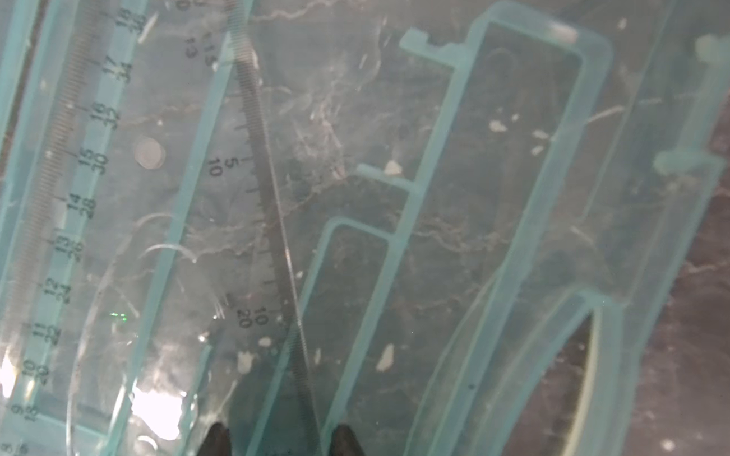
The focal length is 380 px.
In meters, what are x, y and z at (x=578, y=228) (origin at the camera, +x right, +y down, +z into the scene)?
(0.050, 0.000, 0.104)

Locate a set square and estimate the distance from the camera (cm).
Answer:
(263, 169), 8.9 cm

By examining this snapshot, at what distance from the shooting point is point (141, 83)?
0.082 meters

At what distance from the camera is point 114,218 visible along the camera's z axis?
0.084m

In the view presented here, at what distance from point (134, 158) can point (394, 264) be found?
69 millimetres

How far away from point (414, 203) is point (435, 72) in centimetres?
2.9

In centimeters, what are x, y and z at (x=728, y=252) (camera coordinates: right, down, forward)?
(8.4, 0.5, 11.1)

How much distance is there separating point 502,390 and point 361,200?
2.27 inches

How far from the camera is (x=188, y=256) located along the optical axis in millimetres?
88

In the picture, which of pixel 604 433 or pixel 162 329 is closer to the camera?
pixel 162 329

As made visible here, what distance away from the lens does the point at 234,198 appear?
0.089 meters

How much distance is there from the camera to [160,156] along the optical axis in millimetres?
85

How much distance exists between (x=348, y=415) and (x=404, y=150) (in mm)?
65

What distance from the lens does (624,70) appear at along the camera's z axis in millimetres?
102

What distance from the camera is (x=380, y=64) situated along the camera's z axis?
92mm

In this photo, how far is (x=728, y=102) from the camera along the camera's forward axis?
107 mm
